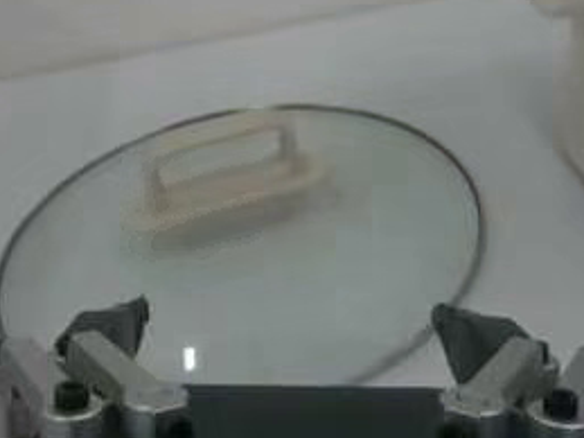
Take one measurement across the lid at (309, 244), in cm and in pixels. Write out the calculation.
Physical size ≈ 28.0 cm
Edges: (10, 244), (481, 244)
Apparent size = 481 - 10 = 471 px
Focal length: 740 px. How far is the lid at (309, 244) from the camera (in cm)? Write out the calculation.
Distance from the camera = focal length × physical size / apparent size = 740 × 28.0 / 471 = 44.0 cm
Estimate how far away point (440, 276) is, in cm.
37.5
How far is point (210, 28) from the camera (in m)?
0.69
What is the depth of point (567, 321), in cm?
33.8
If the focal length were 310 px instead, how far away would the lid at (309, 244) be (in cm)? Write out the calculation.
Distance from the camera = focal length × physical size / apparent size = 310 × 28.0 / 471 = 18.4 cm
